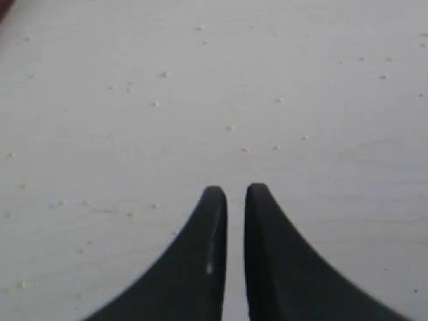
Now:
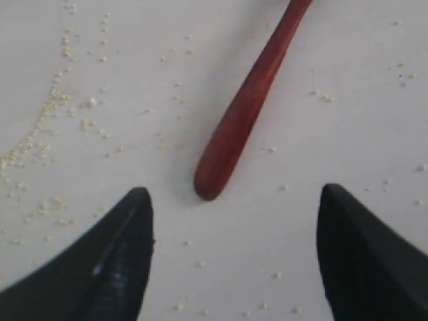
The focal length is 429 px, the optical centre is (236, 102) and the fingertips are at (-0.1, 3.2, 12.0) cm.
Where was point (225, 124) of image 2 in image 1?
out of view
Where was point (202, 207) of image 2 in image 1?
out of view
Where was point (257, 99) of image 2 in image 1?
out of view
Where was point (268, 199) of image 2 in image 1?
[15, 84]
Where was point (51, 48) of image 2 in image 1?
out of view
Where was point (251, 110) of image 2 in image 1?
out of view
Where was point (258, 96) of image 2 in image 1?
out of view
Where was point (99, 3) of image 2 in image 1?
out of view
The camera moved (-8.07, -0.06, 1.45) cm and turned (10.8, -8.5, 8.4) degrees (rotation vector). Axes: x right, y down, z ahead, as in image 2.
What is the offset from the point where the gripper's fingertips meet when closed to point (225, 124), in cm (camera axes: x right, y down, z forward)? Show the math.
Match in image 1: out of view, so can't triangulate
Depth ≈ 19.4 cm
Right of the camera = (x - centre x) * depth / focal length = (225 - 236) * 19.4 / 429 = -0.5 cm
Down from the camera = (y - centre y) * depth / focal length = (124 - 102) * 19.4 / 429 = 1.0 cm
From the fingertips = (right, down, depth) - fingertips = (-0.5, 1.0, 19.4) - (-0.1, 3.2, 12.0) = (-0.4, -2.2, 7.4) cm
Between the fingers? no
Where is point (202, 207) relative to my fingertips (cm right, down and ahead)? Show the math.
Match in image 1: out of view, so can't triangulate
Depth ≈ 19.1 cm
Right of the camera = (x - centre x) * depth / focal length = (202 - 236) * 19.1 / 429 = -1.5 cm
Down from the camera = (y - centre y) * depth / focal length = (207 - 102) * 19.1 / 429 = 4.7 cm
From the fingertips = (right, down, depth) - fingertips = (-1.5, 4.7, 19.1) - (-0.1, 3.2, 12.0) = (-1.4, 1.5, 7.1) cm
Between the fingers? no
